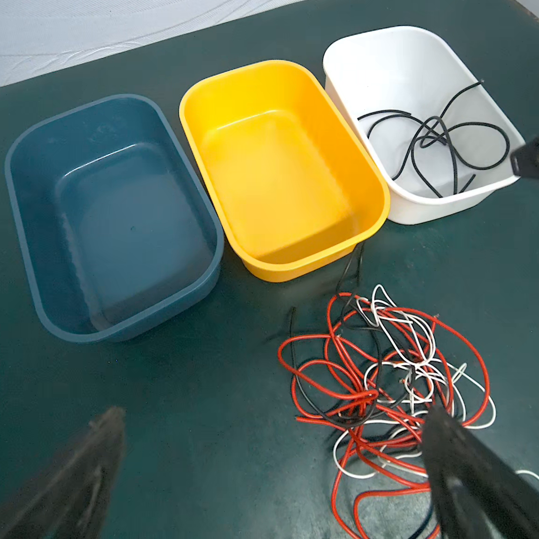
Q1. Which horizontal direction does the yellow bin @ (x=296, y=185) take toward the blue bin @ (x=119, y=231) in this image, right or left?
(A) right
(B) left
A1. (B)

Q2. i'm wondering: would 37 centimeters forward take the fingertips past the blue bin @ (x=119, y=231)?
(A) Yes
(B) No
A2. (A)

